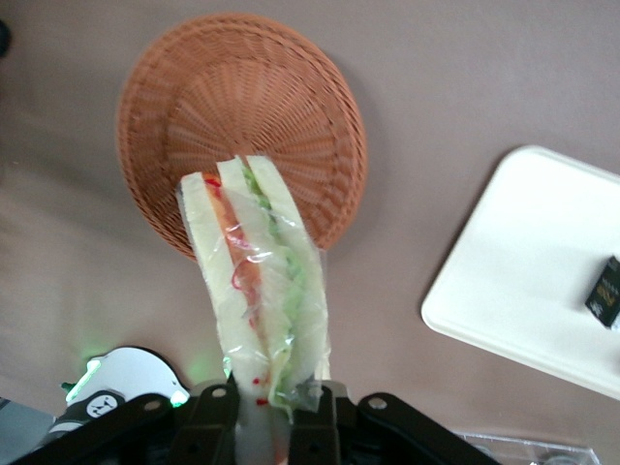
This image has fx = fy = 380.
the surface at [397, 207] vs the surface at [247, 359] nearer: surface at [247, 359]
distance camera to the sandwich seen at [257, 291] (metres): 0.145
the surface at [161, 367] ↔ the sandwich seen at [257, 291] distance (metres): 0.566
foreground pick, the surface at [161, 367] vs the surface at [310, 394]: surface at [310, 394]
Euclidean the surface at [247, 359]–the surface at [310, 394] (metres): 0.031
